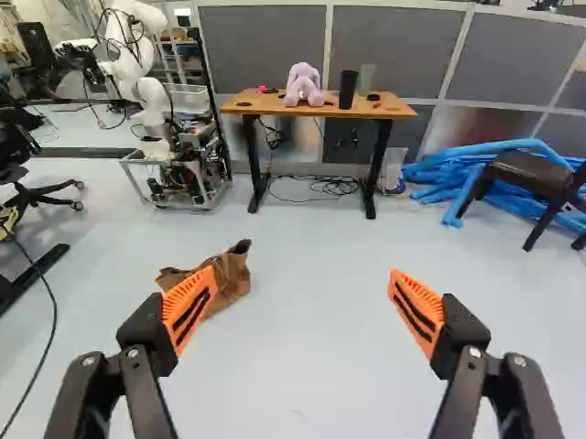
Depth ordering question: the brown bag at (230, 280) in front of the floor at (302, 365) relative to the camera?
no
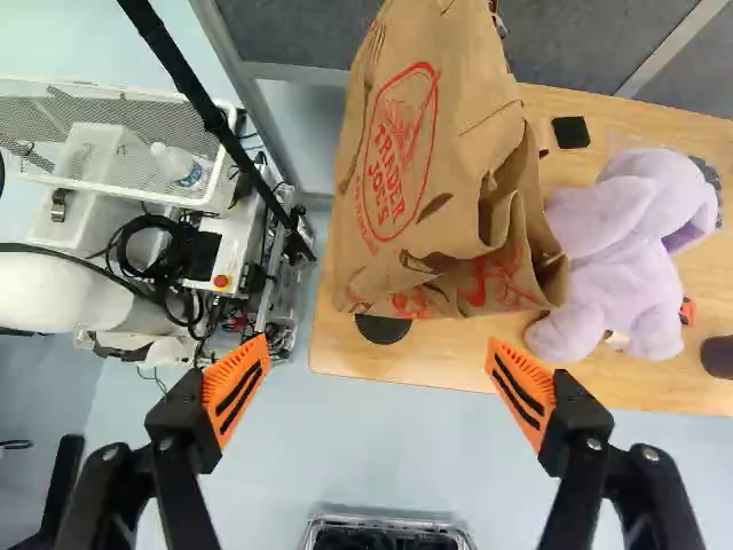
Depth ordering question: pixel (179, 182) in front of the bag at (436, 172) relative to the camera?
no
